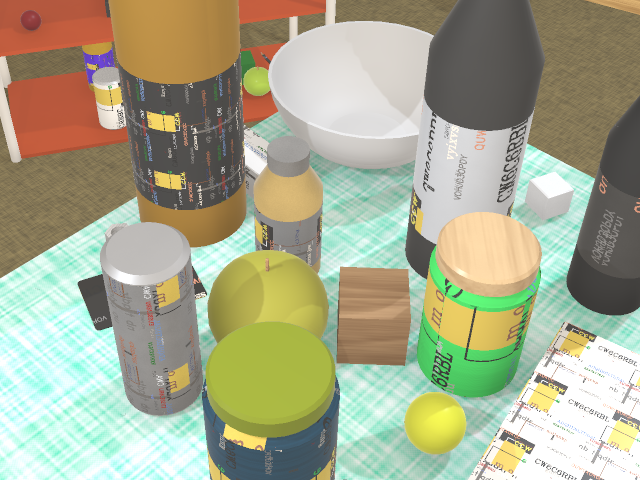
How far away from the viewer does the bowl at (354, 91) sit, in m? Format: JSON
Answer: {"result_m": 0.890}
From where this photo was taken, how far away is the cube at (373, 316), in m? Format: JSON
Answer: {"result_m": 0.640}
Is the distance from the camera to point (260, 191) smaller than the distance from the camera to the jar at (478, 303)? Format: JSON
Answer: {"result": false}
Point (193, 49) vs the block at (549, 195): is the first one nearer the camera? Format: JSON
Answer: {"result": true}
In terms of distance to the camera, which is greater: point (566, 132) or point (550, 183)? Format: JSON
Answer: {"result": "point (566, 132)"}
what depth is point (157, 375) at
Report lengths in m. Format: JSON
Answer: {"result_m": 0.602}
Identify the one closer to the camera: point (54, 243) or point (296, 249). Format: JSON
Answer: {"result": "point (296, 249)"}
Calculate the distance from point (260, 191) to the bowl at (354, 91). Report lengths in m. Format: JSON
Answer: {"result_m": 0.249}
